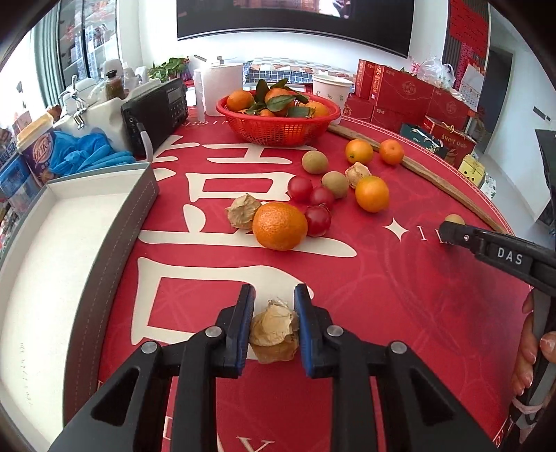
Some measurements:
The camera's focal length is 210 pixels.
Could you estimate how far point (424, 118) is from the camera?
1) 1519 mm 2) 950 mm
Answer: 2
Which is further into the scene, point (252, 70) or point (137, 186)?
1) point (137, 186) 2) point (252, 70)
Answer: 2
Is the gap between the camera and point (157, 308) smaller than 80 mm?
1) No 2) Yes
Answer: 1
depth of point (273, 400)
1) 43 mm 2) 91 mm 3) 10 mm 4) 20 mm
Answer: 2
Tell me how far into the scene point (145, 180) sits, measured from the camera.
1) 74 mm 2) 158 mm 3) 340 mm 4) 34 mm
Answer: 2
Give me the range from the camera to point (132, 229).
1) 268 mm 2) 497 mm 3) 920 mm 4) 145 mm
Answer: 4
